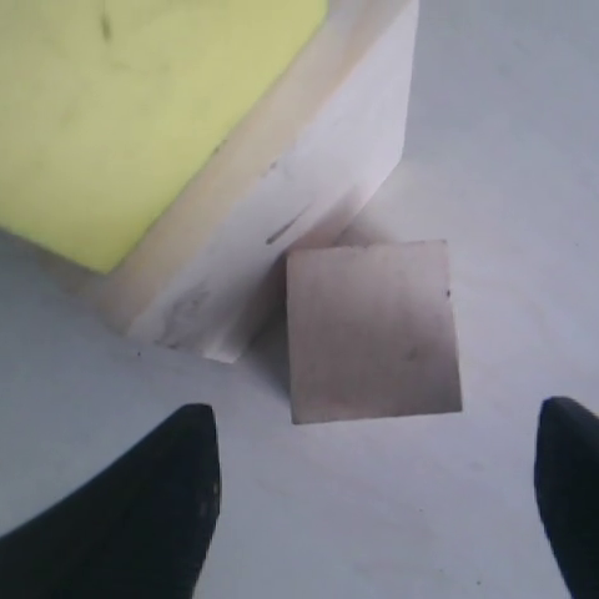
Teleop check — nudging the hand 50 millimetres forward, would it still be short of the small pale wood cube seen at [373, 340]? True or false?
False
